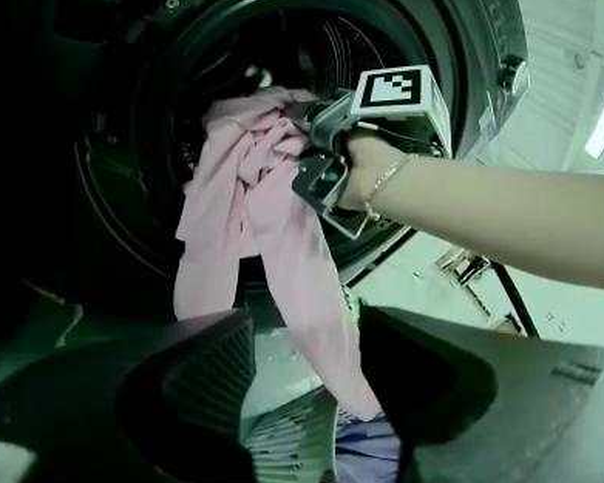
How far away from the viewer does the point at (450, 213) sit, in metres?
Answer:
That's 0.140 m.
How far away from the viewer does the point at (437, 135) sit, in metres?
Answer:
That's 0.162 m.
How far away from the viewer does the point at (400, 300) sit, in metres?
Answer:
That's 2.057 m.
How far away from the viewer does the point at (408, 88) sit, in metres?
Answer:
That's 0.155 m.
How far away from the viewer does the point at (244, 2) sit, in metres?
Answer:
That's 0.118 m.
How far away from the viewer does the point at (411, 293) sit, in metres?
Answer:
That's 2.317 m.
